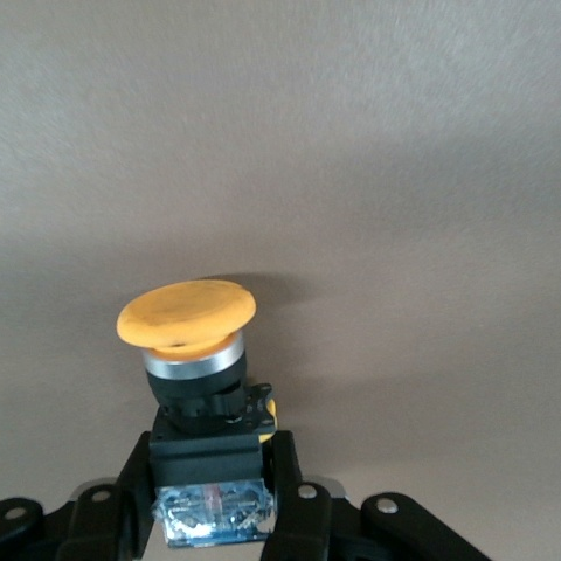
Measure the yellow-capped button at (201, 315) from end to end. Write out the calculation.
Actual size ≈ 3.7 cm
Endpoints: (121, 336), (254, 302)
Size in pixels = √((254 − 121)² + (336 − 302)²) = 137 px
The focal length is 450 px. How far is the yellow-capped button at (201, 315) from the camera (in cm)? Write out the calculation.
Distance from the camera = focal length × actual size ÷ size in pixels = 450 × 3.7 ÷ 137 = 12.2 cm
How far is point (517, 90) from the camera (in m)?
0.132
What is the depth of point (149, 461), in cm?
13.7
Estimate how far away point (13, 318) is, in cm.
15.3
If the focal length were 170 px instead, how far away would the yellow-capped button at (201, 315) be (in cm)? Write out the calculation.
Distance from the camera = focal length × actual size ÷ size in pixels = 170 × 3.7 ÷ 137 = 4.6 cm
